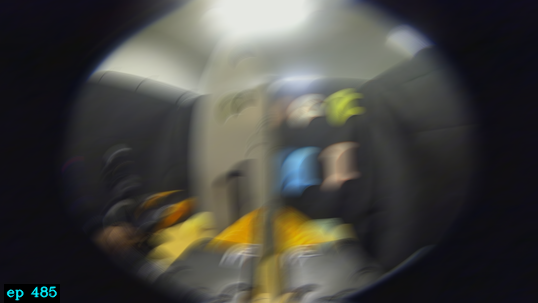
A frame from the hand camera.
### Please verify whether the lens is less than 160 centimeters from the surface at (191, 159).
Yes.

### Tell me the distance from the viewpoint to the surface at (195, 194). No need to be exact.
It's roughly 80 centimeters from the lens.

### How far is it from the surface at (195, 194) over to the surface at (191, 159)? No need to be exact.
Close to 28 centimeters.

